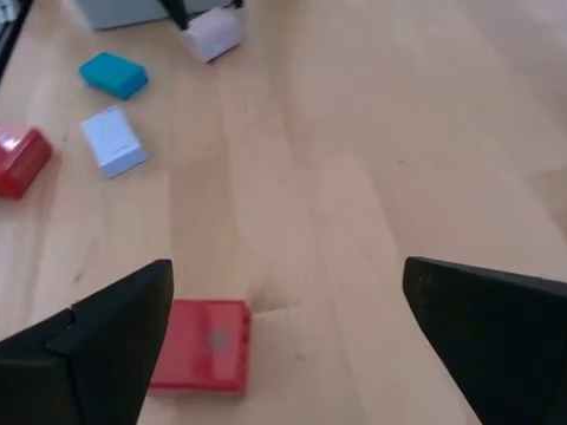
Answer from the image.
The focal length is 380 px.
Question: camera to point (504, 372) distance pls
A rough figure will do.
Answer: 7 cm

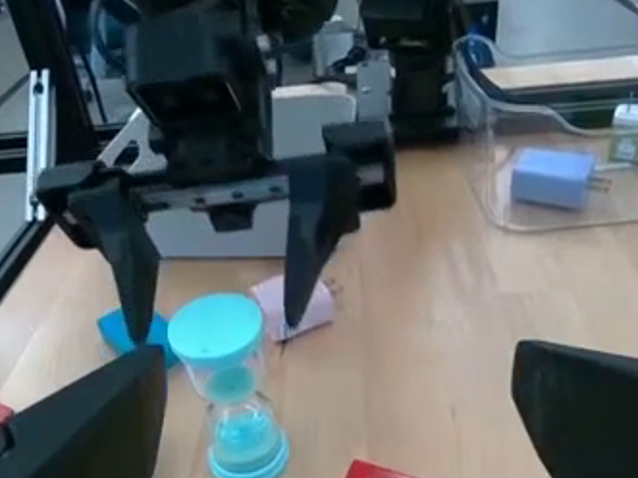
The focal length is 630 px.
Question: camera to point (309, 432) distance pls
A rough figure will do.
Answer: 35 cm

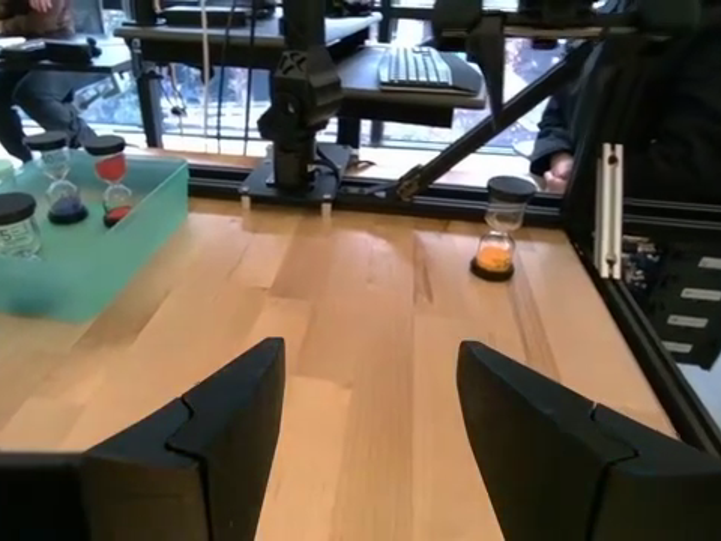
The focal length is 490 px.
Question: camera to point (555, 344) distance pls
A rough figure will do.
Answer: 44 cm

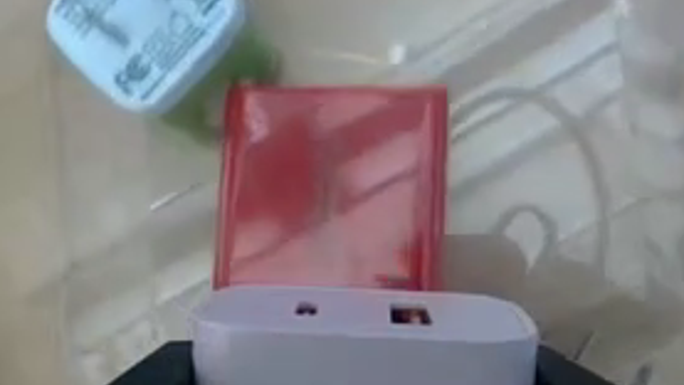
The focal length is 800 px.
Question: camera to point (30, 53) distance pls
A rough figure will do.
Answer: 20 cm

